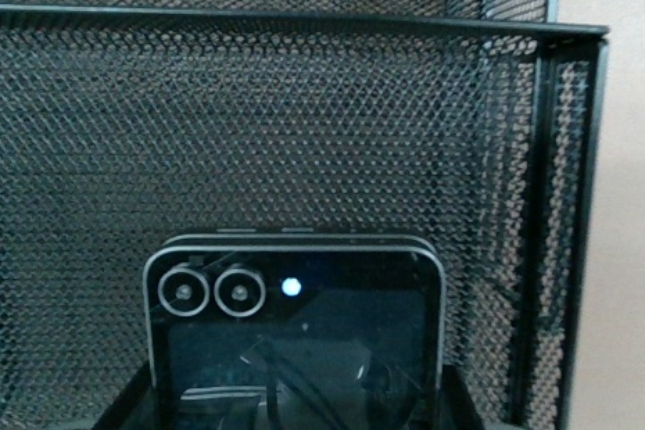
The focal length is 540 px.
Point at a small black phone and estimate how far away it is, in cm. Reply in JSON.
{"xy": [296, 341], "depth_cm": 13.7}
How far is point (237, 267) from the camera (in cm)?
13.0
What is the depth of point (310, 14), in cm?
12.7
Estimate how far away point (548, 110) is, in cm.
16.0
